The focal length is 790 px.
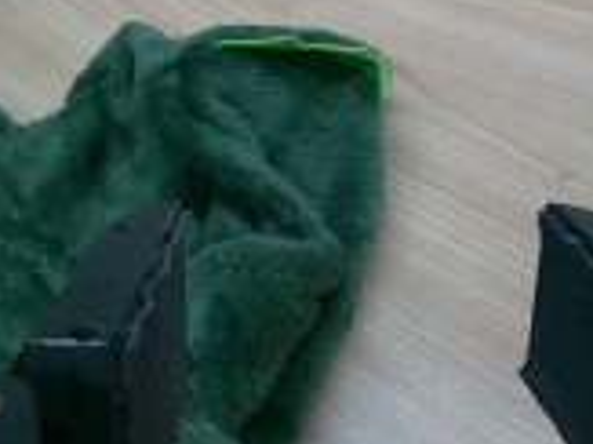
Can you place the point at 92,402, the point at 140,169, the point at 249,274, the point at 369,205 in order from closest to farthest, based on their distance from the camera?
the point at 92,402 < the point at 249,274 < the point at 369,205 < the point at 140,169

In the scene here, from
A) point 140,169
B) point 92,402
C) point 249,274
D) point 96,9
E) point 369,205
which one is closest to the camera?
point 92,402

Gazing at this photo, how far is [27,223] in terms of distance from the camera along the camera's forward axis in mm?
188

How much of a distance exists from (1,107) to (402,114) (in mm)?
118

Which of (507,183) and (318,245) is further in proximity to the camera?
(507,183)

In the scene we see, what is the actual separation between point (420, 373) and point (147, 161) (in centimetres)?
9.0

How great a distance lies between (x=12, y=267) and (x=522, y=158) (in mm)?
127

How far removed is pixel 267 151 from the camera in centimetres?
18.7

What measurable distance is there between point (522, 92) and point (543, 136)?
0.052 feet

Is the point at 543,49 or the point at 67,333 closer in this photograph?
the point at 67,333

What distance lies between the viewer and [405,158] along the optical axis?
0.679ft

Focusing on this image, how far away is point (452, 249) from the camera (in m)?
0.190

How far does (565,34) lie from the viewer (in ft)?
0.736

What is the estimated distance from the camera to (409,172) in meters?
0.204

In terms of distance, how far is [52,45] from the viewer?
24.6 cm

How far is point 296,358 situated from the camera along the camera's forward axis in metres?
0.167

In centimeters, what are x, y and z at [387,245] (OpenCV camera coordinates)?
(2.2, 0.6, 19.3)

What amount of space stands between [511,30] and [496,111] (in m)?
0.031

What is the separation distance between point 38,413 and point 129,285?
0.056ft

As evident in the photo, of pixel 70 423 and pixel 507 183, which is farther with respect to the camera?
pixel 507 183

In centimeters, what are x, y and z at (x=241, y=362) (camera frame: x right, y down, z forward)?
(-1.0, 2.6, 14.5)

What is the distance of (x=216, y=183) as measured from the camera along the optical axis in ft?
0.599

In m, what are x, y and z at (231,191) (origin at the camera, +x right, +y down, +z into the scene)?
(-0.015, -0.007, 0.180)
